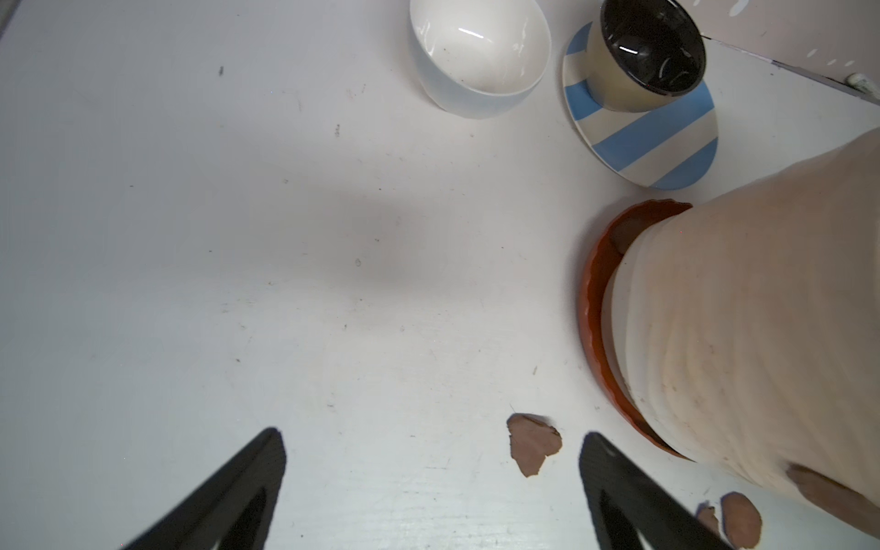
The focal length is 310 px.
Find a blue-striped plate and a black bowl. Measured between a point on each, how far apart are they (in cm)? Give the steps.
Blue-striped plate: pixel (642, 142), depth ≈ 33.5 cm
Black bowl: pixel (647, 46), depth ≈ 31.3 cm
Difference across the image ≈ 8.3 cm
Depth difference = 33.5 - 31.3 = 2.2 cm
Distance = √(difference across the image² + depth difference²) = √(8.3² + 2.2²) = 8.6 cm
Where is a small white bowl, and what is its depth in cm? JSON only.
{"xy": [476, 62], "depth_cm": 29.1}
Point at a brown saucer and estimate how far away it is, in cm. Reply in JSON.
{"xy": [595, 295], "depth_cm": 27.1}
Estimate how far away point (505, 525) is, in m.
0.230
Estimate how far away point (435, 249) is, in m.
0.262
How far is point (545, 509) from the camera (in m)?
0.239
